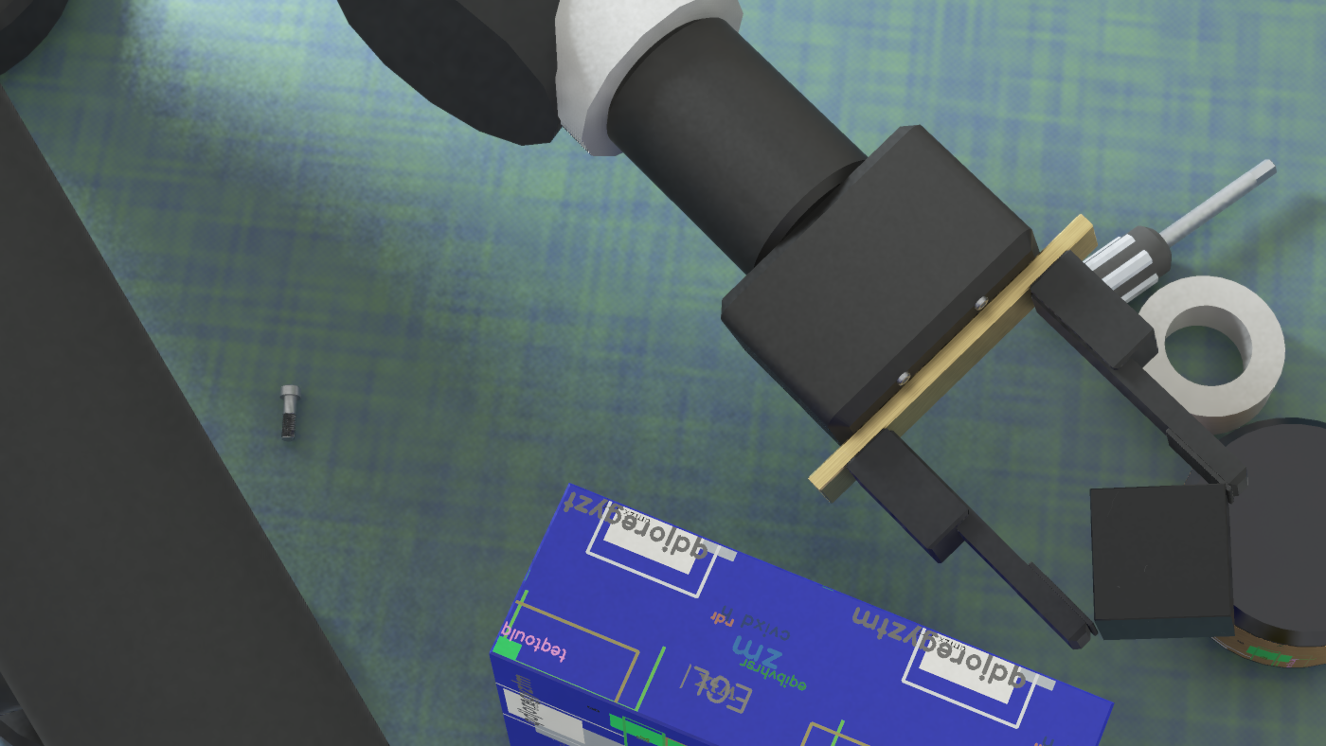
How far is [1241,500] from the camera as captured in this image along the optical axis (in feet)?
3.301

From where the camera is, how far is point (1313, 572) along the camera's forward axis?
39.22 inches

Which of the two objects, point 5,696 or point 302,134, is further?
point 302,134

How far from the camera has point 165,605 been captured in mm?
611

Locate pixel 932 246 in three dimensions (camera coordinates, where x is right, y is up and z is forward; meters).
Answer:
(0.085, 0.040, 0.900)

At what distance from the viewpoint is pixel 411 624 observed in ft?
3.375

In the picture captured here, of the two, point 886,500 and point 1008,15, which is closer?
point 886,500

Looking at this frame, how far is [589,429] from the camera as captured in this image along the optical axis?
41.58 inches

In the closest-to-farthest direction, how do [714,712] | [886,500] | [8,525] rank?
[8,525], [714,712], [886,500]

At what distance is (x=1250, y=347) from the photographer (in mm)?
1048

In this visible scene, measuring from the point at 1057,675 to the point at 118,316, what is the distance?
19.07 inches

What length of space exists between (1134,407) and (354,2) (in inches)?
12.69

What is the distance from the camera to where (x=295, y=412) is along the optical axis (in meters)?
1.054

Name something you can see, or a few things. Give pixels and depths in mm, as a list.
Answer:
- bolt [289,410]: 1053 mm

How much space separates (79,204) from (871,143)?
30.4cm

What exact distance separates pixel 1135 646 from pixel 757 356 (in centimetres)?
20.7

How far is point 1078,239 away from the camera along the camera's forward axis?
905mm

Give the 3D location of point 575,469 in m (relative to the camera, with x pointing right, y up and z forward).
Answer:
(-0.032, -0.035, 1.050)
